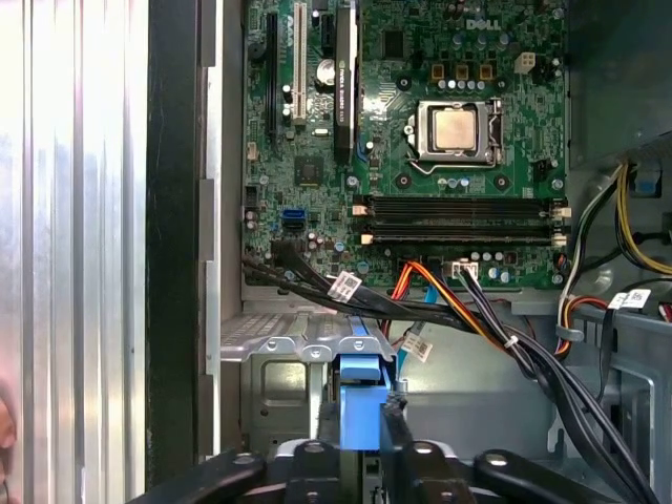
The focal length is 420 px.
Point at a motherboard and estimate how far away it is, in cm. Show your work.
Pixel: (404, 120)
Endpoints: (245, 144), (566, 144)
Apparent size = 566 − 245 = 321 px
Actual size ≈ 24.7 cm
Depth = focal length × actual size / apparent size = 420 × 24.7 / 321 = 32.3 cm
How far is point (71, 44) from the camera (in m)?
0.328
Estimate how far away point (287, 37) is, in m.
0.312
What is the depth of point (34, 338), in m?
0.327
